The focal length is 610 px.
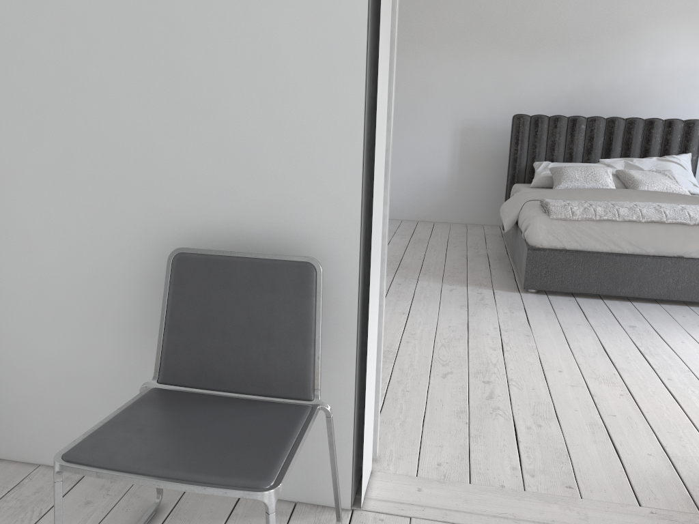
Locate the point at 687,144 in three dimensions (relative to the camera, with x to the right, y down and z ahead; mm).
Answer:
(3066, -1042, 5487)

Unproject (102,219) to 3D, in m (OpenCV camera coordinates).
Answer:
(-0.71, -0.12, 1.74)

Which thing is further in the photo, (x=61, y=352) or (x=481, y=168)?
(x=481, y=168)

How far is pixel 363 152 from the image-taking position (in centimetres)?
157

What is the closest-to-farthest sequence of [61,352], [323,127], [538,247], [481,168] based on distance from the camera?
[323,127]
[61,352]
[538,247]
[481,168]

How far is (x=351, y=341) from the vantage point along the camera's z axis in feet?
5.53

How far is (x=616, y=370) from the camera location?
289 cm

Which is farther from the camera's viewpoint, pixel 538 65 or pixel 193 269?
pixel 538 65

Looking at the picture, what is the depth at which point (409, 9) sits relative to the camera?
613cm

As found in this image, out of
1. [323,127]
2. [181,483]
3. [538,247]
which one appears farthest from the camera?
[538,247]

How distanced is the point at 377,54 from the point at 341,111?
0.24m

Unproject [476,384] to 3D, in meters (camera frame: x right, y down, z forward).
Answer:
(0.56, 0.55, 2.68)

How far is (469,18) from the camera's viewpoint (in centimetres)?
604

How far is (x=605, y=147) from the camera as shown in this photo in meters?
5.63

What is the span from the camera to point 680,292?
3847 mm

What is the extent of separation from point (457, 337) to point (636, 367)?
2.85 feet

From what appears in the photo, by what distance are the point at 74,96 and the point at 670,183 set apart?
189 inches

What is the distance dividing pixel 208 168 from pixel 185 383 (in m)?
0.58

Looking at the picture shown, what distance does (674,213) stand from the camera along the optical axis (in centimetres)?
383

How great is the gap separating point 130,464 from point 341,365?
66 centimetres

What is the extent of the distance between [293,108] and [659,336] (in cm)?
271

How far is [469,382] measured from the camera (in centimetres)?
270

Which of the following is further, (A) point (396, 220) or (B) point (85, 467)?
(A) point (396, 220)
